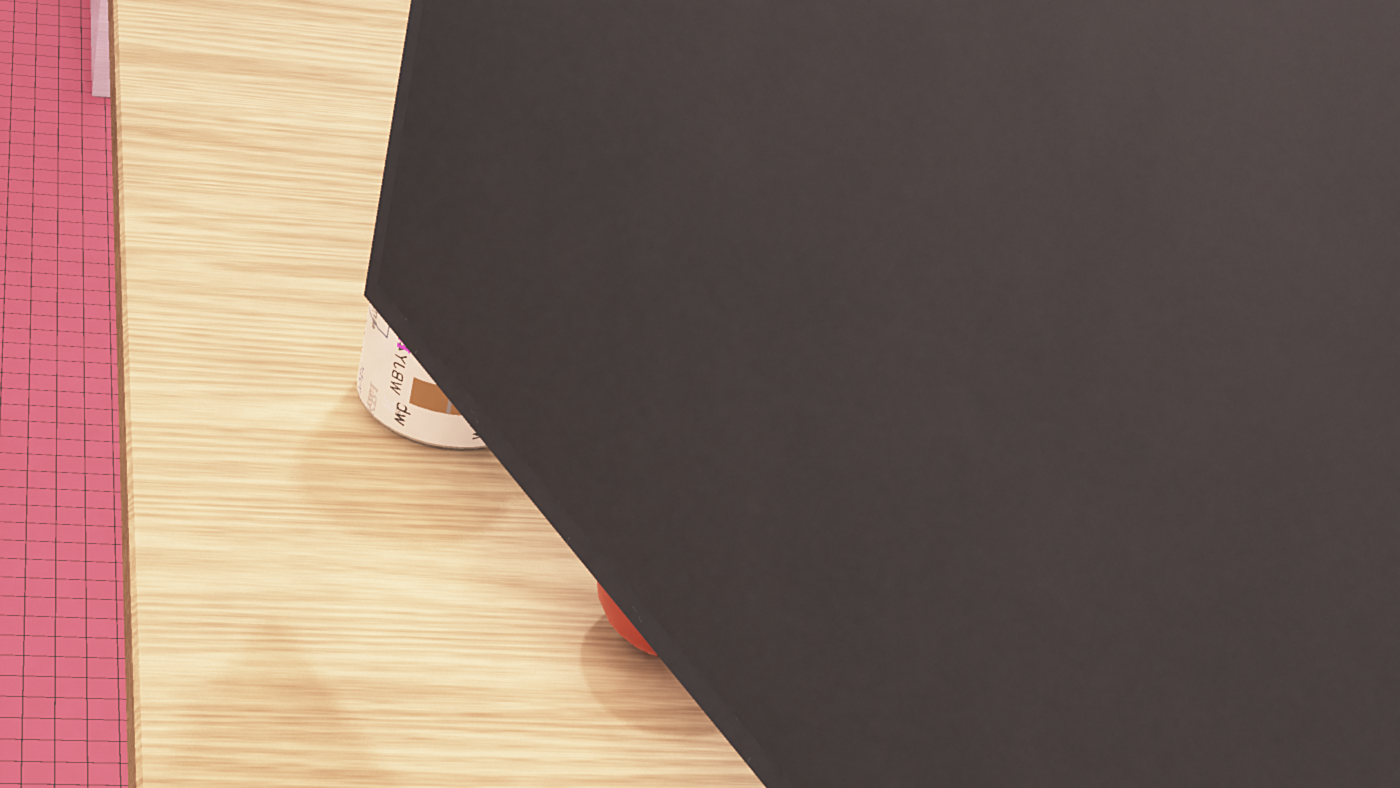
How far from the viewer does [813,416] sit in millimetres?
725

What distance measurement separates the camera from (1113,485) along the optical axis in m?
0.627

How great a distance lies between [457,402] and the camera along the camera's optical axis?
90.1cm

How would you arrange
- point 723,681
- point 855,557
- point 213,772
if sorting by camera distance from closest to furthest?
point 855,557
point 723,681
point 213,772

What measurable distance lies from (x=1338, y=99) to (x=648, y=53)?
266 millimetres

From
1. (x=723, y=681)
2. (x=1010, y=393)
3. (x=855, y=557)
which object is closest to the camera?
(x=1010, y=393)

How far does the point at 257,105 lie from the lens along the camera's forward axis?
4.116ft

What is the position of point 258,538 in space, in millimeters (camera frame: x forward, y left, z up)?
(986, 165, -54)

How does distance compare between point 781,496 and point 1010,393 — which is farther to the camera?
point 781,496

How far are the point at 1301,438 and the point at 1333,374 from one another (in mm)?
18

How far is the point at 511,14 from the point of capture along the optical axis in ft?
2.720

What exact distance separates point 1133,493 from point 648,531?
22.2 centimetres

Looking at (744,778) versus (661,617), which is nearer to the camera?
(661,617)

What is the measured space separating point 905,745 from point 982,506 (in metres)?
0.081

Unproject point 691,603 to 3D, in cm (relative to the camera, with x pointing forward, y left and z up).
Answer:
(79.4, 0.3, -6.3)

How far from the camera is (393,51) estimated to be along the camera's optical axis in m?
1.328

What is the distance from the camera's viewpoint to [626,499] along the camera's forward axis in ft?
2.677

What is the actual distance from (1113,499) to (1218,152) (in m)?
0.092

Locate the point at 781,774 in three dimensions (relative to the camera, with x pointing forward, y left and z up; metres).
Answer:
(0.767, -0.024, -0.111)

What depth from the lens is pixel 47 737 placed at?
2.097 meters

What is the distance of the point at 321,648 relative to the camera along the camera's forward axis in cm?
94.2

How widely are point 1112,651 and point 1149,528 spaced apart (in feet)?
0.117

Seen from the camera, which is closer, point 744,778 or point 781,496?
point 781,496
